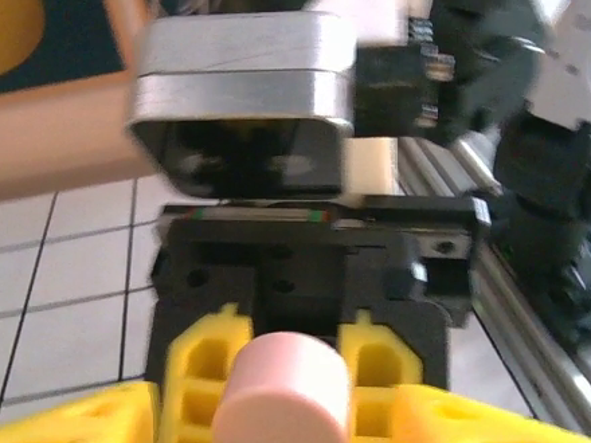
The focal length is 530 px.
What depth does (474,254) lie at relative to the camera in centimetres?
15.9

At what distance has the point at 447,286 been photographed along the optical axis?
16.4 cm

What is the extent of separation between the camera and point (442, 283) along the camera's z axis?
0.164m

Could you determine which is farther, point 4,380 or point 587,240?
point 587,240

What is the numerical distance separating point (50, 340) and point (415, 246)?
0.420 metres

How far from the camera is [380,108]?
11.0 centimetres

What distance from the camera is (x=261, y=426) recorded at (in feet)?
0.276

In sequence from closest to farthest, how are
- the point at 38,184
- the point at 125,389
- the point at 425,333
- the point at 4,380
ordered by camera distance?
1. the point at 125,389
2. the point at 425,333
3. the point at 4,380
4. the point at 38,184

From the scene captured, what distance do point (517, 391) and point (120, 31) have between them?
0.546m

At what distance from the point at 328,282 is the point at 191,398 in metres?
0.049

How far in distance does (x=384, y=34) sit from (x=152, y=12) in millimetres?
566

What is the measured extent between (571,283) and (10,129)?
64.3cm

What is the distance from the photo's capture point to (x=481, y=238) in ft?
0.511

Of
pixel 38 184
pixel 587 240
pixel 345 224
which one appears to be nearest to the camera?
pixel 345 224

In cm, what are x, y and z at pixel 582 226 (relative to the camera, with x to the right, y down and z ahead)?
(22.4, 0.4, 42.7)

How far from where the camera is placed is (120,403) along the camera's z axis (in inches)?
3.20

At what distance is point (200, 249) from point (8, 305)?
44.1 cm

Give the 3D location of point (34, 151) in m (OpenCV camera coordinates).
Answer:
(-0.340, -0.092, 0.670)

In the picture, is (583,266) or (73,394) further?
(583,266)

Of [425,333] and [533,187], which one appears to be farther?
[533,187]

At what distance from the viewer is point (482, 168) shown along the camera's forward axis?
0.605 metres

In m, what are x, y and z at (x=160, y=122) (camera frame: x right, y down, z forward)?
(-0.026, -0.019, 0.102)

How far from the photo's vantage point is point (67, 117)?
654 millimetres
